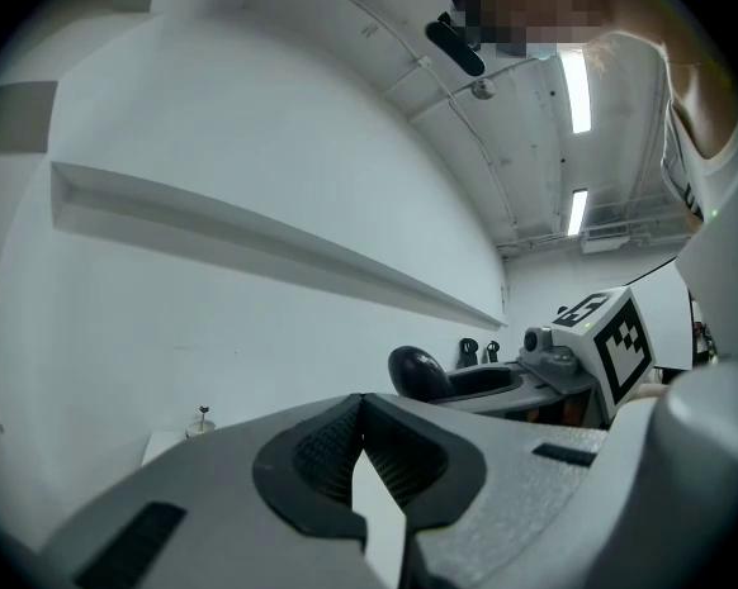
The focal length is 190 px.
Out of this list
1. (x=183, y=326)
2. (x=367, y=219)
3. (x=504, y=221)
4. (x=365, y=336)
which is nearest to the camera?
(x=183, y=326)

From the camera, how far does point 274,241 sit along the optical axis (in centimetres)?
74.1

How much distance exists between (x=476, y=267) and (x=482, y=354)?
139.3 centimetres

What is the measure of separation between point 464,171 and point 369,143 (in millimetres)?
1884

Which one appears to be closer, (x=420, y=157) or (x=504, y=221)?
(x=420, y=157)

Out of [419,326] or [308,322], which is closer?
[308,322]

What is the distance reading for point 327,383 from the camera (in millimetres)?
839

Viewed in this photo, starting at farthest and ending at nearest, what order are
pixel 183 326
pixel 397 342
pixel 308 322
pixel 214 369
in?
pixel 397 342 > pixel 308 322 > pixel 214 369 > pixel 183 326

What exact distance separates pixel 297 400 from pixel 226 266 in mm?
619

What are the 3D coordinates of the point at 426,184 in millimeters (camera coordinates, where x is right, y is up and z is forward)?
(534, 1013, 1595)

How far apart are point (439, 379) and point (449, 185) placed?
259.3 centimetres

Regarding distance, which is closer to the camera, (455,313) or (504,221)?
(455,313)

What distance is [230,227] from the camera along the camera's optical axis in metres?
0.612

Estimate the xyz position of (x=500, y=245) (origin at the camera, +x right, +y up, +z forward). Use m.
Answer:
(3.004, 1.144, 3.873)

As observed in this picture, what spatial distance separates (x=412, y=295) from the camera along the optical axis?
4.696 feet

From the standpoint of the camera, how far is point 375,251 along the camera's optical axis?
967mm

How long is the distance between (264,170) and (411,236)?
941 mm

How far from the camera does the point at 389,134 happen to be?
1292 millimetres

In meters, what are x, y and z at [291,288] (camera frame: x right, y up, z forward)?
(-0.331, 0.028, 0.774)

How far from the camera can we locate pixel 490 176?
2.227 m

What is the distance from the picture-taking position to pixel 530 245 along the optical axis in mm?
3642

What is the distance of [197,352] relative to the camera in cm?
49.3

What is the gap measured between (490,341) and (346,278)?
321.6 cm
